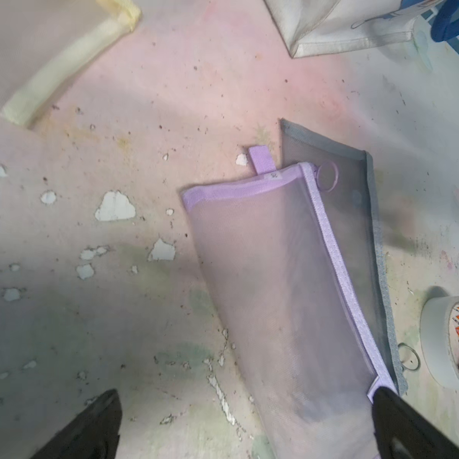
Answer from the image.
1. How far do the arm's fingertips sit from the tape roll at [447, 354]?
about 261mm
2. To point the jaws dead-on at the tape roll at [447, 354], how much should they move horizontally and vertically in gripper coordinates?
right: 199mm / down: 118mm
